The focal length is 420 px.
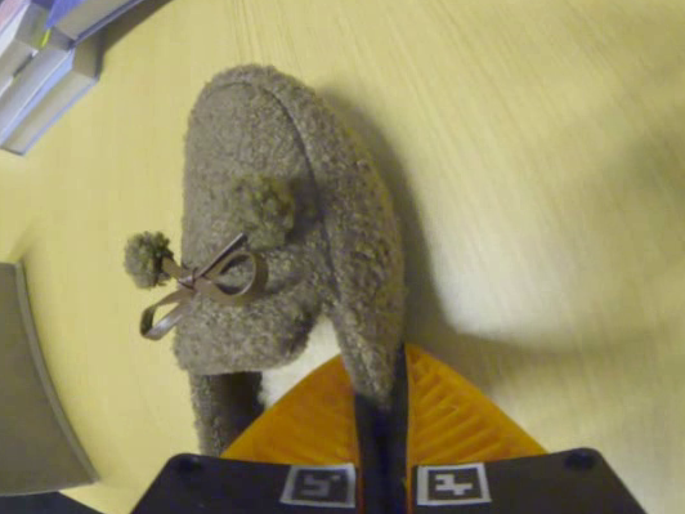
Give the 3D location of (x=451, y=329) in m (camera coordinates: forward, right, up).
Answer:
(0.179, 0.047, -0.037)

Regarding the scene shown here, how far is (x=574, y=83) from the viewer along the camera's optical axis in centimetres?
16.1

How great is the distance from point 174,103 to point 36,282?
24.9cm

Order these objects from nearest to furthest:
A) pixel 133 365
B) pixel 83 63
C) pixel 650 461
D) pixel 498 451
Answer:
pixel 498 451 < pixel 650 461 < pixel 133 365 < pixel 83 63

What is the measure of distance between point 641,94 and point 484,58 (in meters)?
0.083

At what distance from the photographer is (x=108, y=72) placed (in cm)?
31.8

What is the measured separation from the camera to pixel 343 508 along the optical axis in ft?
0.214

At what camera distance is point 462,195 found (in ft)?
0.595

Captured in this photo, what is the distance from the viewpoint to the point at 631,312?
0.480ft

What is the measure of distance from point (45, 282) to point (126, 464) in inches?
7.73

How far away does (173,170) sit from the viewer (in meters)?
0.257

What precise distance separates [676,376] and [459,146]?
15.9cm

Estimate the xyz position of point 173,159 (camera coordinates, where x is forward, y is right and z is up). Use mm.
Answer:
(259, -114, 70)

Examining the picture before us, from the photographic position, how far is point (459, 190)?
7.17 inches

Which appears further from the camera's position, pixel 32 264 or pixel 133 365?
pixel 32 264

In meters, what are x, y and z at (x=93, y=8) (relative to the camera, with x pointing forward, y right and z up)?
(0.265, -0.236, 0.238)

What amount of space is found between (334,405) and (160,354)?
174 millimetres

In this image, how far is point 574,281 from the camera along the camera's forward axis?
0.519 feet

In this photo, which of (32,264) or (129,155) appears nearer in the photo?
(129,155)

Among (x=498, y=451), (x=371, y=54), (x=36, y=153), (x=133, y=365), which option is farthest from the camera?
(x=36, y=153)

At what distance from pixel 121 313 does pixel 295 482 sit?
24.2 centimetres

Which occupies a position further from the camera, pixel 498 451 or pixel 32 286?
pixel 32 286

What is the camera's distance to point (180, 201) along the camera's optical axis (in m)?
0.250
